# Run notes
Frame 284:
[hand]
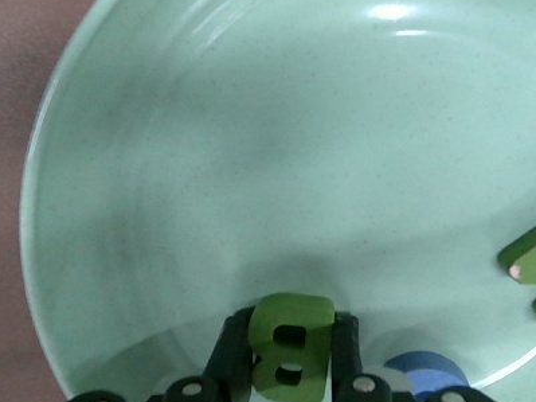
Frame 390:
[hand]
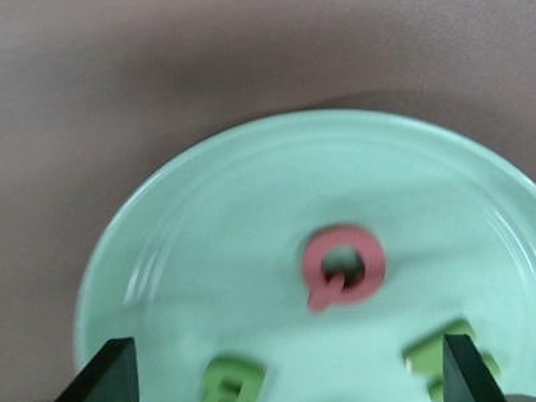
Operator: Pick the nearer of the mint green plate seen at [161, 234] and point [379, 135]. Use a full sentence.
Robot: In this photo, of the mint green plate seen at [161, 234] and point [379, 135], the one closer to the camera is point [379, 135].
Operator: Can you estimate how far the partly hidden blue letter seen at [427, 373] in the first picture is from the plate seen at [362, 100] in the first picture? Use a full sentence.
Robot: From the plate seen at [362, 100] in the first picture to the partly hidden blue letter seen at [427, 373] in the first picture it is 8.5 cm.
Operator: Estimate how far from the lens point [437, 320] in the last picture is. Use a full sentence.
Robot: The camera is separated from point [437, 320] in the last picture by 21.1 cm.
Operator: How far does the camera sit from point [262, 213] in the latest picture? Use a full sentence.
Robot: Point [262, 213] in the latest picture lies at roughly 20.6 cm from the camera.
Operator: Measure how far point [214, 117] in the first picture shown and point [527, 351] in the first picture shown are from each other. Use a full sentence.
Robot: Going straight from point [214, 117] in the first picture shown to point [527, 351] in the first picture shown covers 12.0 cm.
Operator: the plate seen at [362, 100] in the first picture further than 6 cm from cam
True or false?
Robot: true
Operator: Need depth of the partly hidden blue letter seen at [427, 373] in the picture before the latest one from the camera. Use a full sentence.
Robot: The partly hidden blue letter seen at [427, 373] in the picture before the latest one lies at roughly 15.7 cm from the camera.
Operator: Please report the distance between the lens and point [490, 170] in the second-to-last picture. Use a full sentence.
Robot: The z-distance from the camera to point [490, 170] in the second-to-last picture is 14.0 cm.
